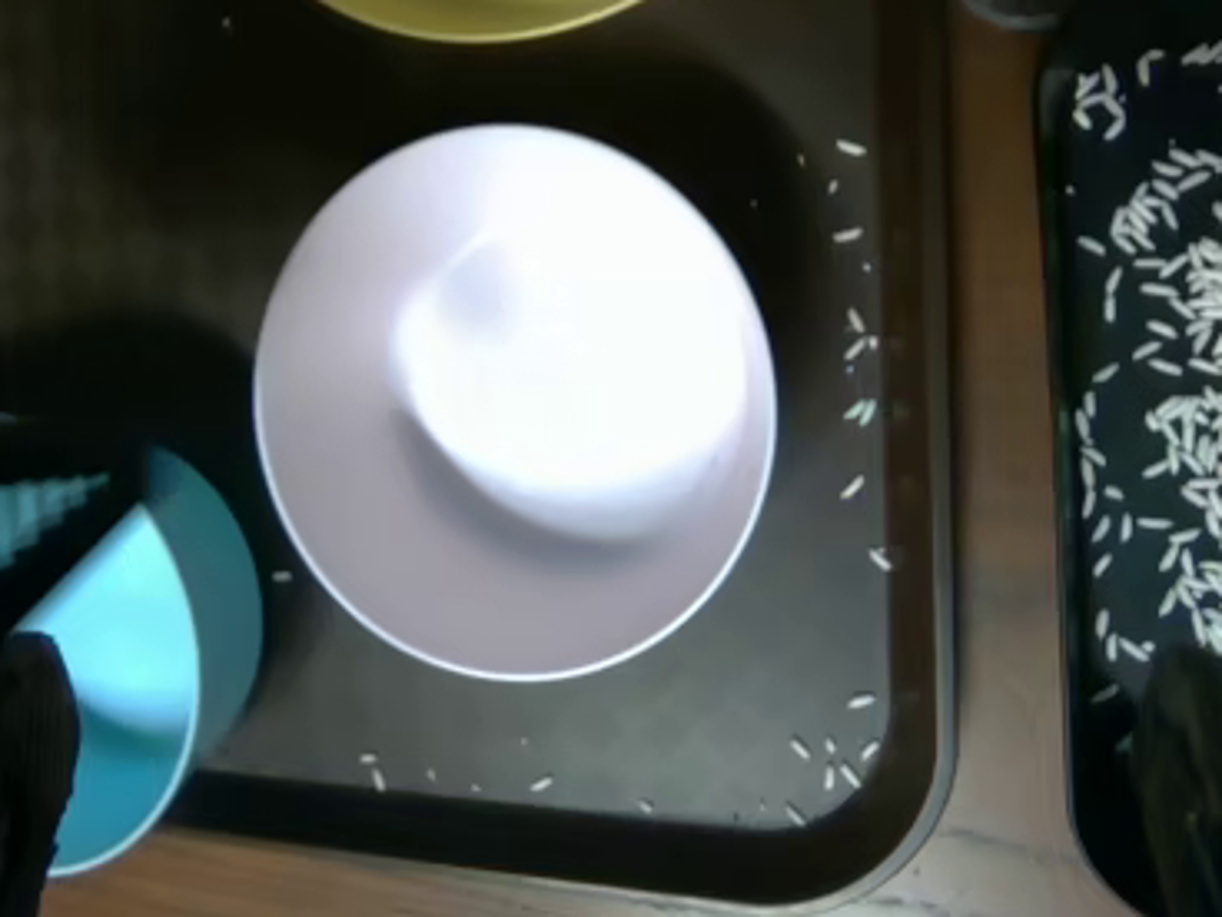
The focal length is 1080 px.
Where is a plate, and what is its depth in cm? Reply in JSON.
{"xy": [523, 576], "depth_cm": 27.0}
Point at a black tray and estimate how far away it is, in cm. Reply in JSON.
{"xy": [141, 101], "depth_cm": 30.9}
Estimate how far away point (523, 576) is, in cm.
27.0
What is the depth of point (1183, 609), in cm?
23.5
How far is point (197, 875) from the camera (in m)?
0.32
